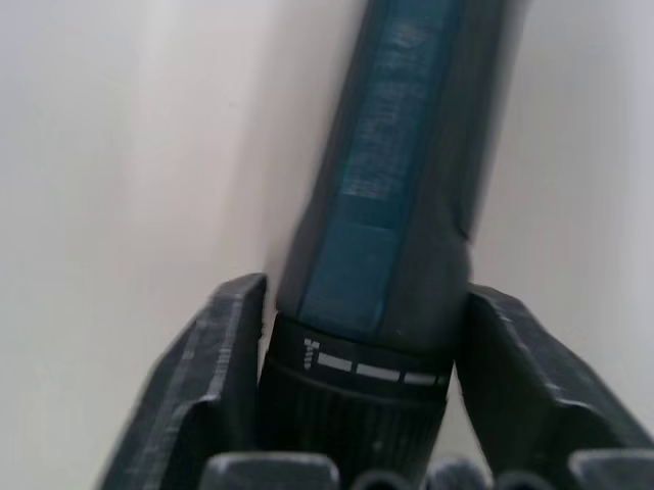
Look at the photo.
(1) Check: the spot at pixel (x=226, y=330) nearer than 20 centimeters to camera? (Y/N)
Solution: Y
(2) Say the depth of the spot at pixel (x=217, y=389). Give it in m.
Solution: roughly 0.059 meters
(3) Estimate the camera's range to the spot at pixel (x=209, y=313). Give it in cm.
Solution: roughly 7.6 centimeters
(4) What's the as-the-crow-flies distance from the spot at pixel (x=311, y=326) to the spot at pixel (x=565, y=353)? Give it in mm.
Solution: roughly 43 millimeters
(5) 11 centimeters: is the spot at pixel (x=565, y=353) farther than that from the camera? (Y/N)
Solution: N
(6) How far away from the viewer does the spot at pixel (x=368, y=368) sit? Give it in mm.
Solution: roughly 72 millimeters
